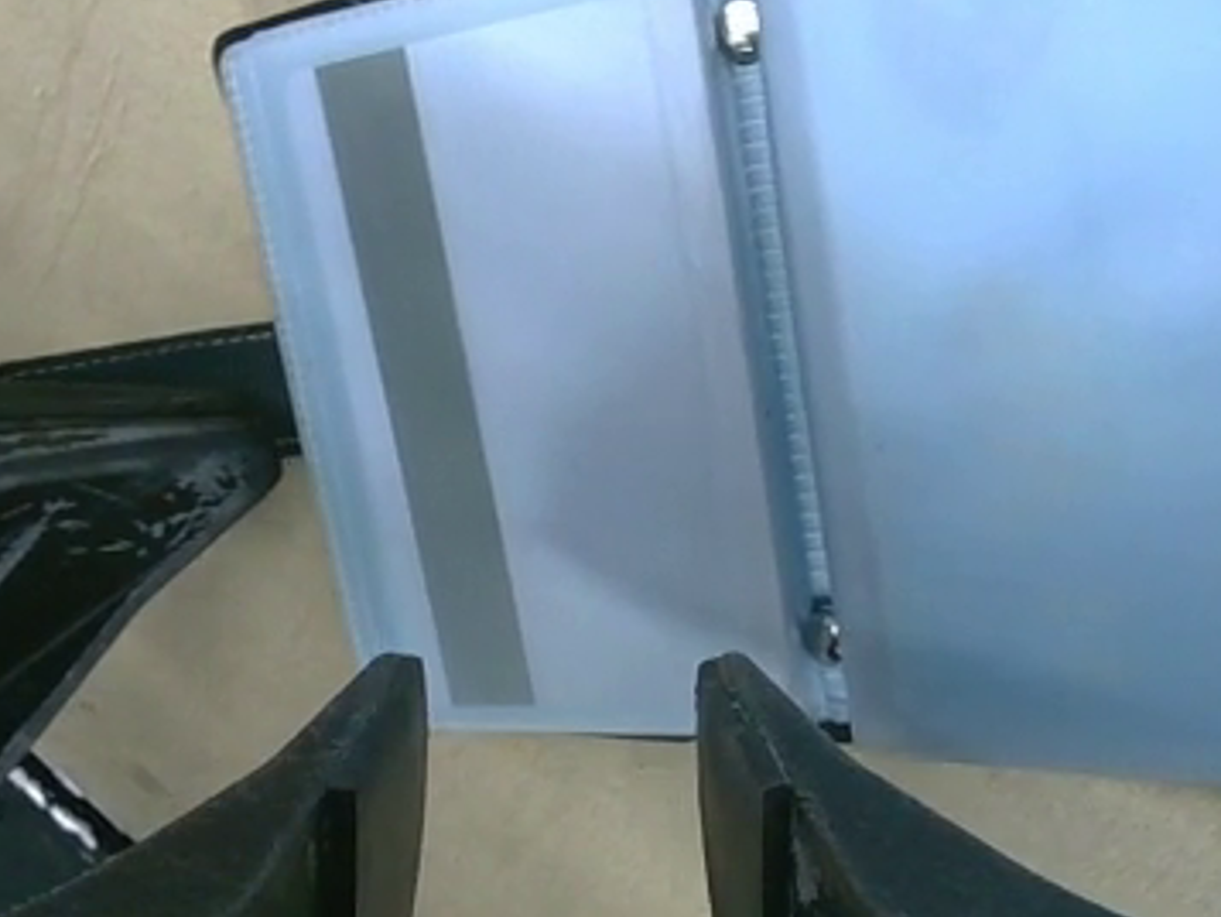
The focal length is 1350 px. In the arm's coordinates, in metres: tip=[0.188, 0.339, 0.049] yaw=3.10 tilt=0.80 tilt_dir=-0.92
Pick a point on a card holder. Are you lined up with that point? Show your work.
Card holder: at (788, 443)
Spot straight below the gripper: (671, 611)
Gap right in the image ≈ 0.014 m
Gap up in the image ≈ 0.024 m
Image right, in the arm's axes = (cos(yaw), sin(yaw)) = (cos(3.10), sin(3.10)) = (-0.999, 0.042)
Image up, in the arm's axes = (-sin(yaw), cos(yaw)) = (-0.042, -0.999)
Move = gap right × image right + gap up × image up = 0.014 × (-0.999, 0.042) + 0.024 × (-0.042, -0.999) = (-0.015, -0.023) m
Goal = tip + move = (0.188, 0.339) + (-0.015, -0.023) = (0.173, 0.316) m
Distance to move = √((-0.015)² + (-0.023)²) = 0.027 m
Lined up (within 0.02 m)? 0.027 ≥ 0.02, so no
